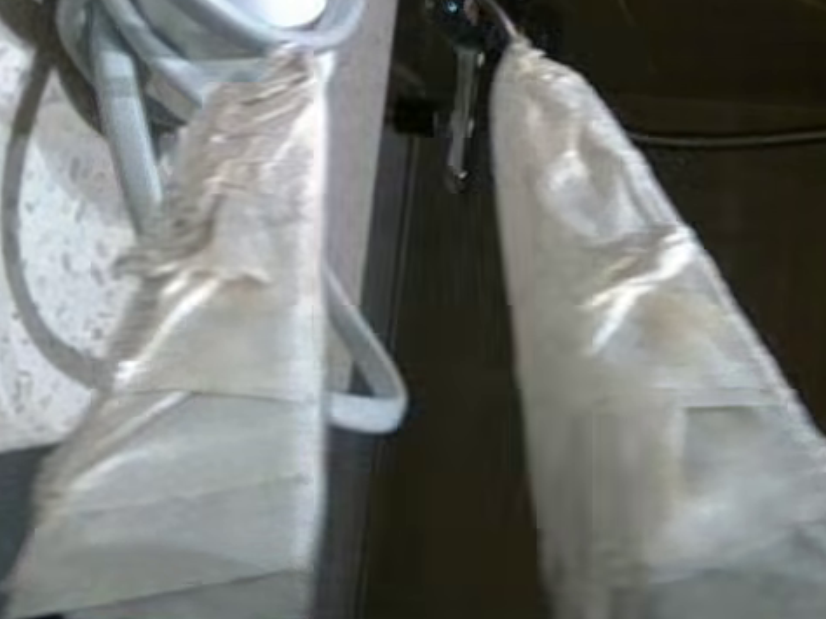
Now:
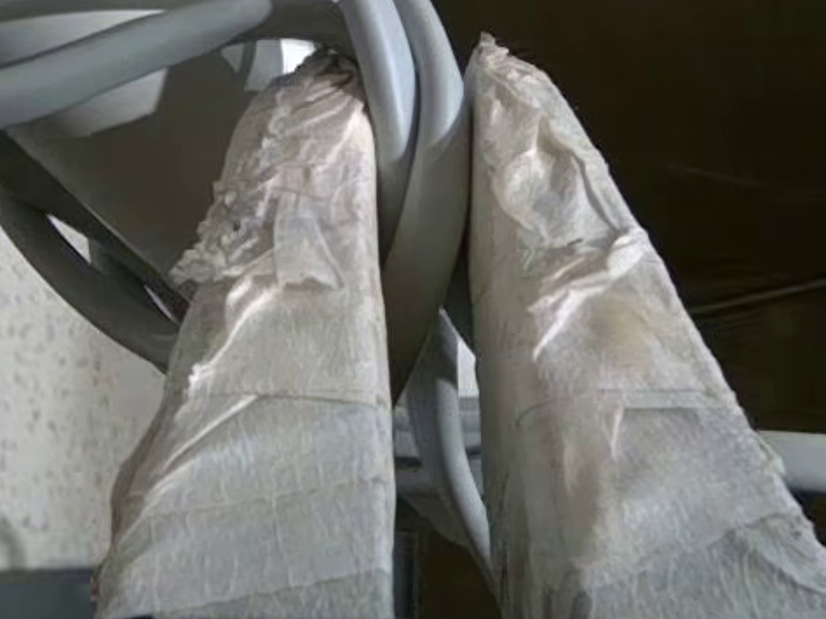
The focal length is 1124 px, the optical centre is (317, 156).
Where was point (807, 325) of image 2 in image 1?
out of view
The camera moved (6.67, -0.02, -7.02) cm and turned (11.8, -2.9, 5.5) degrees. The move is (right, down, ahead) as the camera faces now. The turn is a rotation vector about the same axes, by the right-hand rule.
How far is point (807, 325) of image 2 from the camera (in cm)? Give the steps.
Same point in image 1: out of view, so can't triangulate
Depth by eye ~ 104.1 cm
